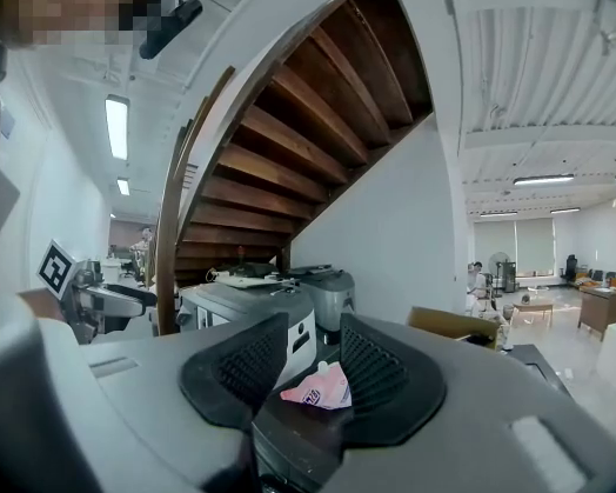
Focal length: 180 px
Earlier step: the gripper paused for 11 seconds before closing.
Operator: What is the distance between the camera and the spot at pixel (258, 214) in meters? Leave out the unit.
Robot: 1.6
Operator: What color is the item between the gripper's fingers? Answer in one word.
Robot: Pink
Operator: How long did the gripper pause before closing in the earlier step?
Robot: 11 seconds
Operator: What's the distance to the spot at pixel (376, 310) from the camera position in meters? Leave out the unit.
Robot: 1.5
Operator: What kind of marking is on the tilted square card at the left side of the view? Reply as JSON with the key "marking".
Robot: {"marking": "black-and-white square fiducial code"}
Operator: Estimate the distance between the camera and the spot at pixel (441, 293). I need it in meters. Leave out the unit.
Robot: 1.2
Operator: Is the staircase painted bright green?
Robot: No, it's brown.
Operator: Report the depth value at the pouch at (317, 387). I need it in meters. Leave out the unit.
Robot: 0.4
